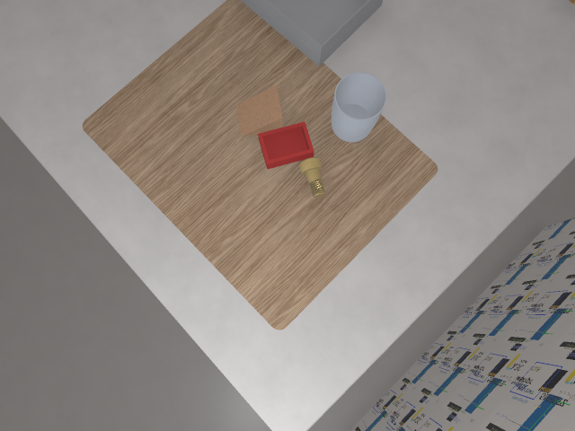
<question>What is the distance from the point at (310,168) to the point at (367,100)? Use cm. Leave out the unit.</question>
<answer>13.9</answer>
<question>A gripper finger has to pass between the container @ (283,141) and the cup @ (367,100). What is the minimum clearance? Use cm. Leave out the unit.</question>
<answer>3.9</answer>
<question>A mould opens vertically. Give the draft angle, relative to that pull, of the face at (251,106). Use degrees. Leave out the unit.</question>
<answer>55</answer>
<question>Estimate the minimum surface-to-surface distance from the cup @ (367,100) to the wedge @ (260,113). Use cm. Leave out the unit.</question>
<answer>7.3</answer>
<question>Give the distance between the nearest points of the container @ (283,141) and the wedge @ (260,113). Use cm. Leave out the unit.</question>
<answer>0.5</answer>
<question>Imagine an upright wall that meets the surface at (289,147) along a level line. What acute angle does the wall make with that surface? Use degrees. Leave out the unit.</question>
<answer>90</answer>
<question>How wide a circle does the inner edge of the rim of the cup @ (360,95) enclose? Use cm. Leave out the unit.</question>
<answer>6.8</answer>
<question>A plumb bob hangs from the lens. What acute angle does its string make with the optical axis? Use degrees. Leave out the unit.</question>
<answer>12</answer>
